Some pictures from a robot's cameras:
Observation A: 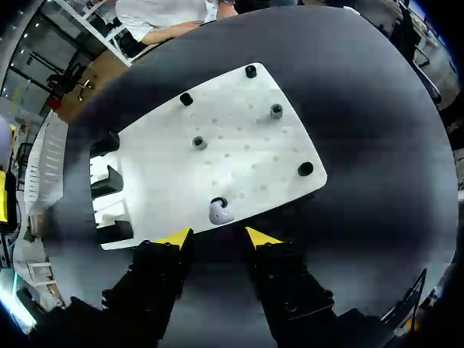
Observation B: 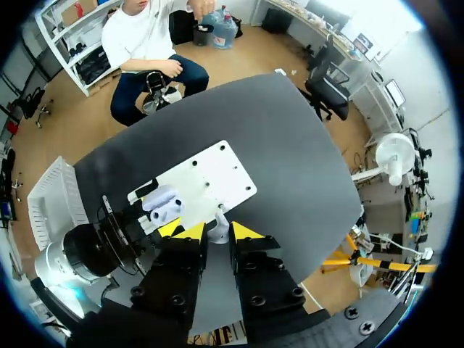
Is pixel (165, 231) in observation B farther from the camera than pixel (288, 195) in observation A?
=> yes
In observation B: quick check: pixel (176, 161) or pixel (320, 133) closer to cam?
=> pixel (176, 161)
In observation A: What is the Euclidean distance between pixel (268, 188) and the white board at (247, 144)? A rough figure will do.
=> 4cm
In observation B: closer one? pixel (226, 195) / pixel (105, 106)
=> pixel (226, 195)
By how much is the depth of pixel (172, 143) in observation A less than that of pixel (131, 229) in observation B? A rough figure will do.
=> 16cm
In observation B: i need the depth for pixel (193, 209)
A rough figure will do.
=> 35cm
